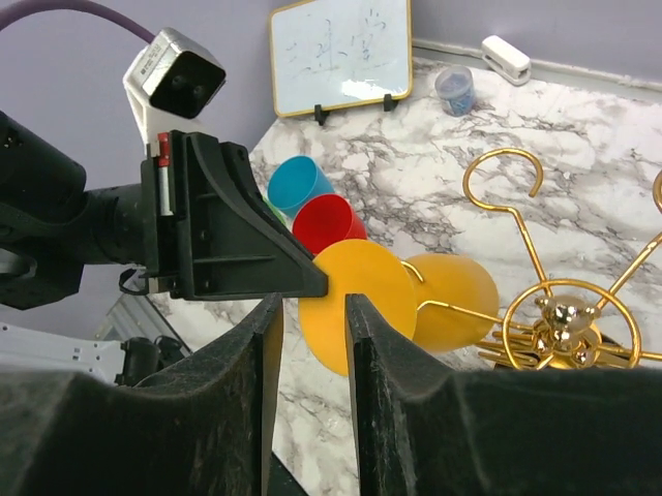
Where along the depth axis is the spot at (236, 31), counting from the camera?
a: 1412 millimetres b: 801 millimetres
b
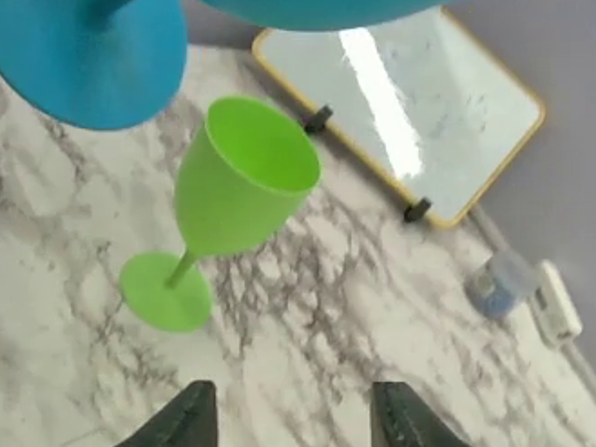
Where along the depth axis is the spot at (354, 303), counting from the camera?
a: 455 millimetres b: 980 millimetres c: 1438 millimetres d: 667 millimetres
d
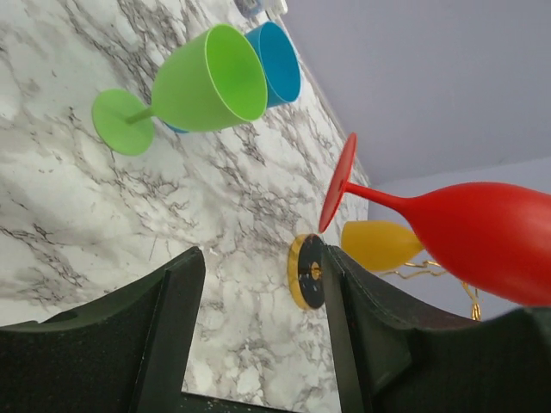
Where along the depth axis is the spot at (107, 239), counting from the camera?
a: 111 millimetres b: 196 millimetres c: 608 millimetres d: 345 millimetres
d
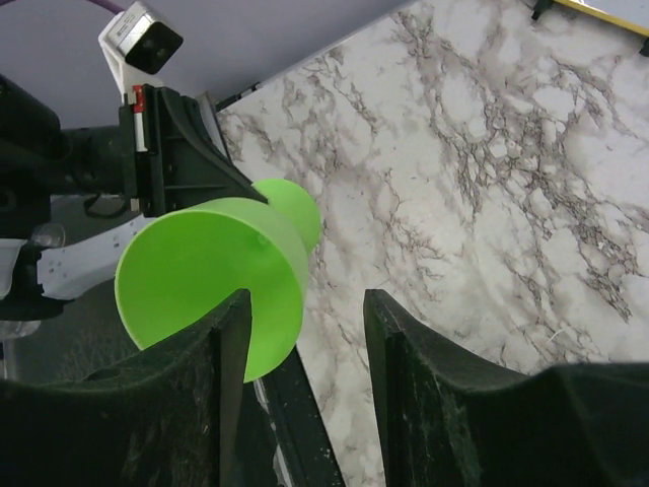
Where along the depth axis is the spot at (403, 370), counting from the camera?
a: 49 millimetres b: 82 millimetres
b
